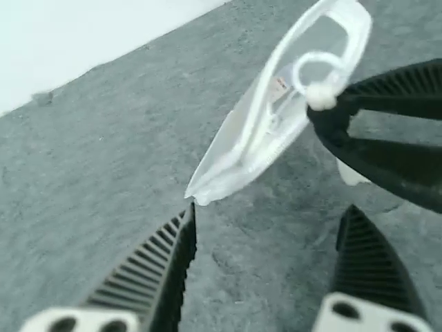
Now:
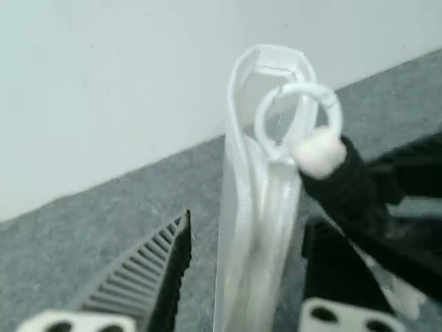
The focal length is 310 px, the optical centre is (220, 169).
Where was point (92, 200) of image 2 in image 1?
[127, 67]
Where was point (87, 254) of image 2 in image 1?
[133, 115]
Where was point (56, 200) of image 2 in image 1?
[93, 68]
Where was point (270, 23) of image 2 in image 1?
out of view
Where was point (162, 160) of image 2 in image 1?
[186, 25]
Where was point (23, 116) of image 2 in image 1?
out of view
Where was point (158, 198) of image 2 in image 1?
[187, 63]
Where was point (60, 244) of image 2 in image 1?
[108, 107]
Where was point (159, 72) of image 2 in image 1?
out of view
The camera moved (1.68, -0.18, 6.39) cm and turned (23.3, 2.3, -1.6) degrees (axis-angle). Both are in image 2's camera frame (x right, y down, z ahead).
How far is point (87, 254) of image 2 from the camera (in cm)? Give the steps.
In image 1: (133, 115)
Lens distortion: small
With the camera's turn undone = (133, 115) rotated by (-23.3, -2.3, 1.6) degrees = (118, 240)
Shift in x = 118 - 87 = 31 px
Pixels from centre = 118 - 220 = -102 px
Depth = (focal length * move right - pixels from centre * move ahead) / shift = (310 * 1.68 - (-102) * 6.39) / 31 = (520.8 - (-651.78)) / 31 = 1172.58 / 31 = 37.8 cm
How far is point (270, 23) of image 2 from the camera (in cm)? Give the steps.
In image 1: out of view, so can't triangulate
Depth: about 44.7 cm
